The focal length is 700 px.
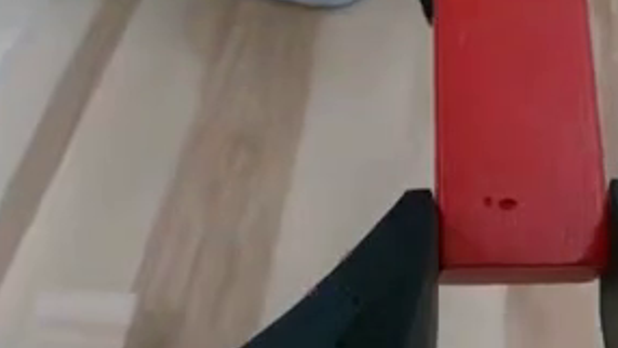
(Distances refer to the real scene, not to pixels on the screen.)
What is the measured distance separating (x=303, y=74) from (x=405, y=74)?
0.152 ft

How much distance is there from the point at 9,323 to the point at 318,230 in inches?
4.21

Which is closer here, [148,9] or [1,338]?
[1,338]

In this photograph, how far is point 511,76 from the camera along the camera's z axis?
100 millimetres

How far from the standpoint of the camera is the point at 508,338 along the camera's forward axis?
251 mm

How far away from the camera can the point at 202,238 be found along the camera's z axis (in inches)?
10.90

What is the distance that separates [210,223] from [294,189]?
34mm

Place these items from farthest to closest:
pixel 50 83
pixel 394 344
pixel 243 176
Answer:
pixel 50 83
pixel 243 176
pixel 394 344

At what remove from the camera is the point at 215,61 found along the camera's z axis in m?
0.325

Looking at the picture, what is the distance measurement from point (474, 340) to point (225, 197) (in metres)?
0.109

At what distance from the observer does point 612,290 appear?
0.254 feet

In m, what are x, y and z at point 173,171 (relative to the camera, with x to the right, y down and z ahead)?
(-0.052, -0.002, 0.293)

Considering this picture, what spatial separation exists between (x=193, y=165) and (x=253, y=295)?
62mm

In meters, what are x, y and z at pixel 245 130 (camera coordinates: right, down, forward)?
(-0.025, -0.019, 0.304)

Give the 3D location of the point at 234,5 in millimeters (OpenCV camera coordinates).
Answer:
(-35, -82, 346)

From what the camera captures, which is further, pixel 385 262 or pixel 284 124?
pixel 284 124

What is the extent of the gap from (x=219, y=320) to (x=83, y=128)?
10.3 centimetres

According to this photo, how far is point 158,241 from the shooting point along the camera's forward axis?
277 millimetres

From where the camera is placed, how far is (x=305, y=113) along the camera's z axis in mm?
309

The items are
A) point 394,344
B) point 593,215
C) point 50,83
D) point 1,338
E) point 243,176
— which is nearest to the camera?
point 394,344

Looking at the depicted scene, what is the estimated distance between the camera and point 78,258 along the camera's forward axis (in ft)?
0.897

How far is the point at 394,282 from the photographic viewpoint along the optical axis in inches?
2.99

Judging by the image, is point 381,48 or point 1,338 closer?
point 1,338
